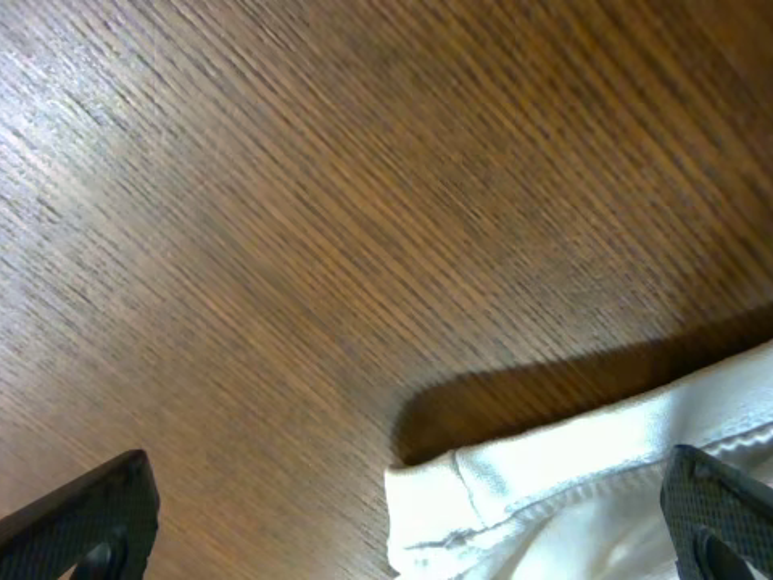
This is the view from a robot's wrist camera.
How far does the white fabric at (532, 506) sit to either side of the jaws? (Unit: meters)
Around 0.028m to the right.
Camera distance of the white fabric at (532, 506)? (Unit: meters)
I'd say 0.119m.
